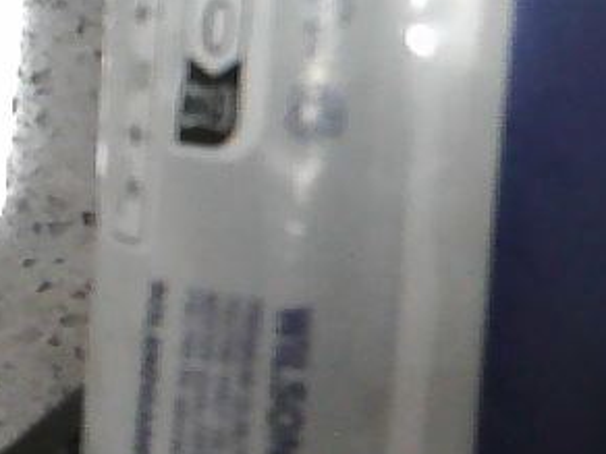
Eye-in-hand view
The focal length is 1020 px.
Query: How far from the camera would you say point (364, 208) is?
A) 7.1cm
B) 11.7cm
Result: A
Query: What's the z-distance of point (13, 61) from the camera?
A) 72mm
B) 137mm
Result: B
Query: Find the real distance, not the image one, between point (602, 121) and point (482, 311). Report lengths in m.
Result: 0.016m
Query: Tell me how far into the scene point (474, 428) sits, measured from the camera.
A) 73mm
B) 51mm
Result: A
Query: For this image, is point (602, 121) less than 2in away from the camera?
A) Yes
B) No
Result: B
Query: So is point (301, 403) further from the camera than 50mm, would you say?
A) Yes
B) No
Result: A
